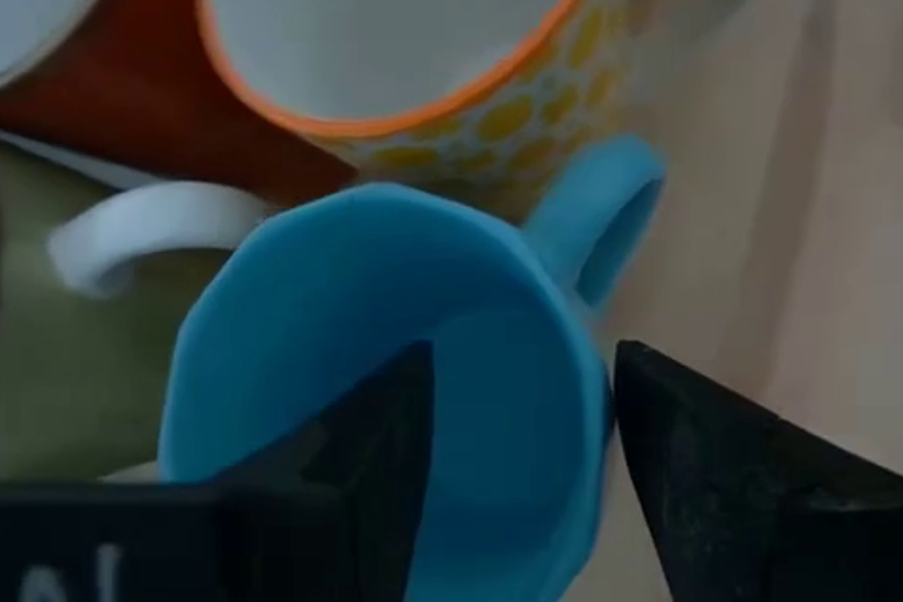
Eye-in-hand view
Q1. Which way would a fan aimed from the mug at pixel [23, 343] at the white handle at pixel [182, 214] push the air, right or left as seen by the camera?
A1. right

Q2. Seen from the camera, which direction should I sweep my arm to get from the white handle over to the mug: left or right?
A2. left

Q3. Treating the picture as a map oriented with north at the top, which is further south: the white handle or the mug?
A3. the mug

